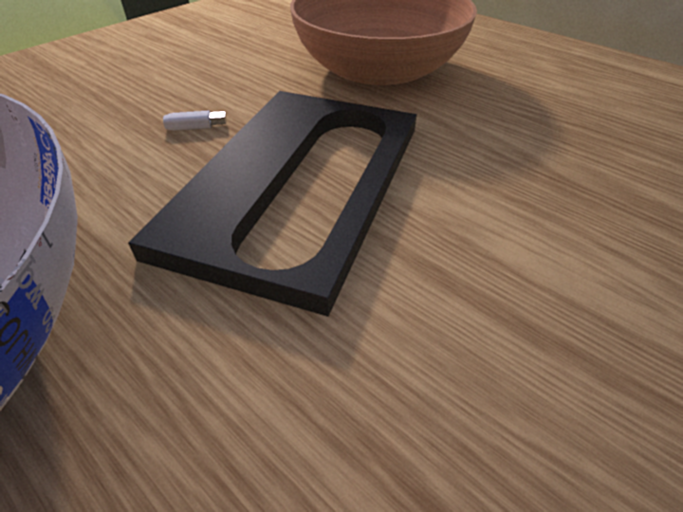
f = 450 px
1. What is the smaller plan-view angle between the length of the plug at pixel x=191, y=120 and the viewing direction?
81°
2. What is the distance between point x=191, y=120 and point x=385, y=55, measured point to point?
6.4 in
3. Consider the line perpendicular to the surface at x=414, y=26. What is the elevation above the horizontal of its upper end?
41°
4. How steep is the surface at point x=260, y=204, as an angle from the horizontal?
89°
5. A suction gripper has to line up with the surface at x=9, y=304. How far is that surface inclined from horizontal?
86°
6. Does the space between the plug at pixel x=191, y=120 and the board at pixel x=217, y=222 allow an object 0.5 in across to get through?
Yes
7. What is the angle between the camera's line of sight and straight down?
45°
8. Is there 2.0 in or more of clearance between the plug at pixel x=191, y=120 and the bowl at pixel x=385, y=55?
Yes
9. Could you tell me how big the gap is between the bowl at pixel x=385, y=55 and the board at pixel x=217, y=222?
1.3 in
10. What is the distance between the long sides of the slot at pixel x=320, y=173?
2.1 in
